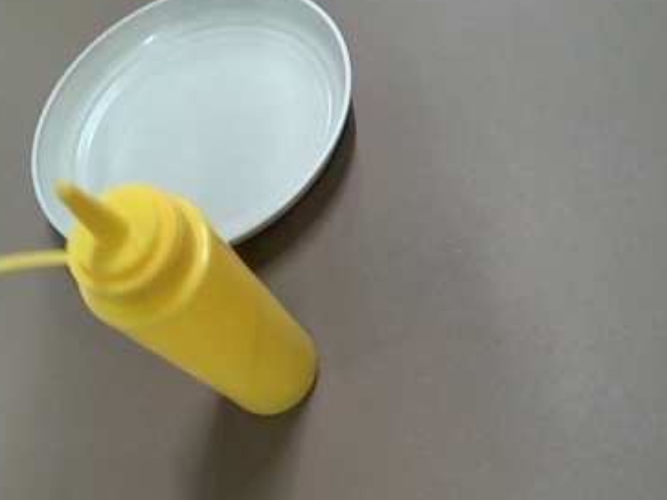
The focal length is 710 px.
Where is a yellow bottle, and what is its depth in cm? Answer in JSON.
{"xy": [158, 276], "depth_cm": 21.3}
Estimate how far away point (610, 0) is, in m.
0.40
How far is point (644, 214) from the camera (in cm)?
33.8
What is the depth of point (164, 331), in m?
0.23
